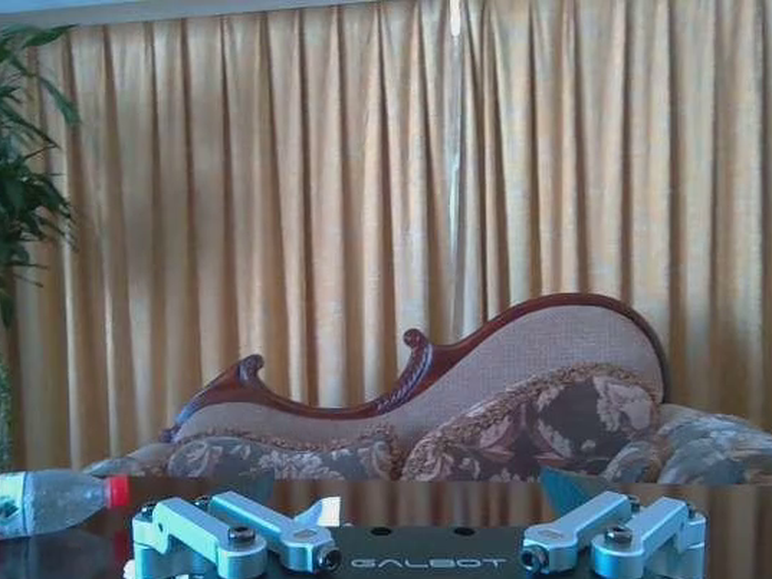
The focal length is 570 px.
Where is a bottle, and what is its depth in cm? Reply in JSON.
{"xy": [22, 503], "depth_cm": 51.9}
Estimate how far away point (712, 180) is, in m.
2.24
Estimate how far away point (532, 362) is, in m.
1.74
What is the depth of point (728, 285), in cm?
227.0
